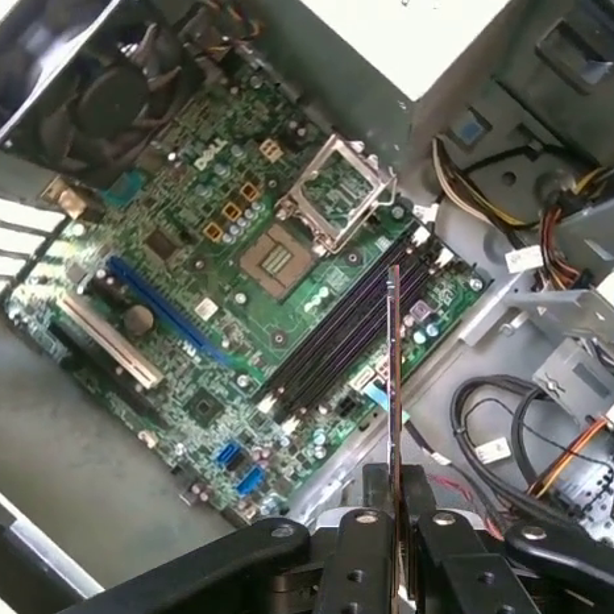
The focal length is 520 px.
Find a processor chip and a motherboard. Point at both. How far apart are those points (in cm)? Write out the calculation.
Processor chip: pixel (276, 261), depth: about 35.7 cm
Motherboard: pixel (215, 305), depth: about 36.1 cm
Offset in the image plane: about 5.2 cm
Depth offset = 36.1 - 35.7 = 0.4 cm
Distance = sqrt(offset in the image plane^2 + depth offset^2) = sqrt(5.2^2 + 0.4^2) = 5.2 cm
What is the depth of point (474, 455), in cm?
34.5
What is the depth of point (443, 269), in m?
0.35
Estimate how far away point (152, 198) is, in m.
0.36
